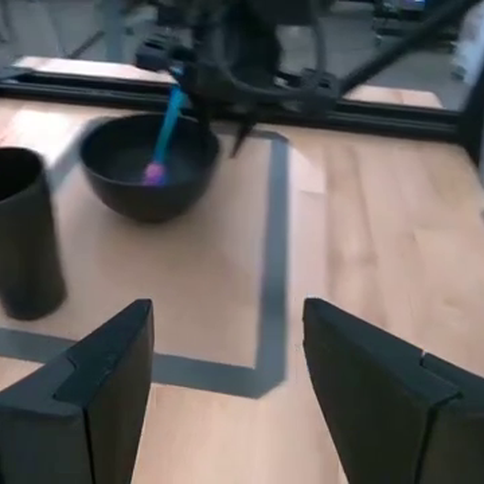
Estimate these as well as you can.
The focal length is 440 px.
- Give the depth of the fork at pixel (x=166, y=128) relative to the camera. [mm] Number only.
= 505
- Where does the fork at pixel (x=166, y=128) sit laterally compared with the fingertips? [mm] Number only. Use signs: + is right.
= -42
- Check the wrist cam and decide if the hand goes up or down to aim at the fork at pixel (x=166, y=128).
= up
